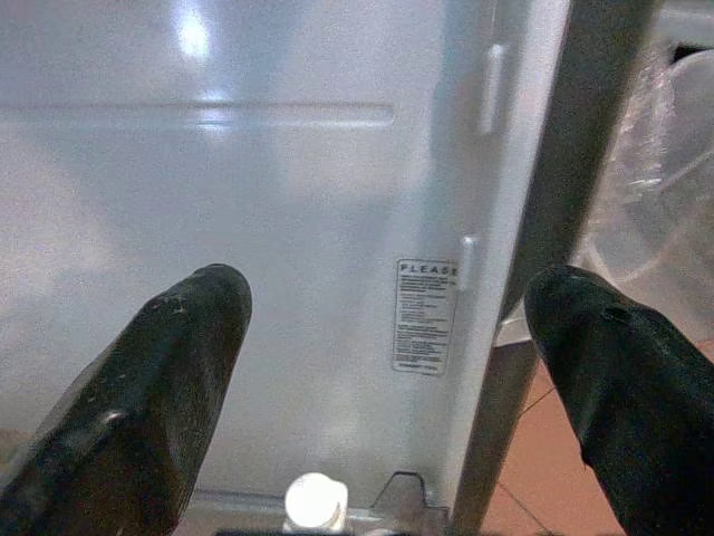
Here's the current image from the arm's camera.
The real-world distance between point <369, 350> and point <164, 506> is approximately 17 cm.
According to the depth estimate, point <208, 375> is 8 cm from the camera.
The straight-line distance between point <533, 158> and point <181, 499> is 15 cm.
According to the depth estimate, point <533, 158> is 16 cm from the camera.
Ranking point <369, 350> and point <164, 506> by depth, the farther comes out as point <369, 350>.
